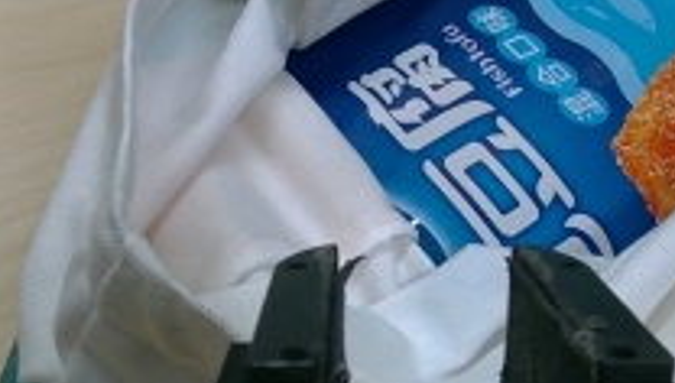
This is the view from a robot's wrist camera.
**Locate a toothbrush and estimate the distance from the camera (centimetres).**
I don't see the toothbrush anywhere in the frame.

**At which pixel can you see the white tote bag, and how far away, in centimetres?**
(x=170, y=189), 17.3 centimetres

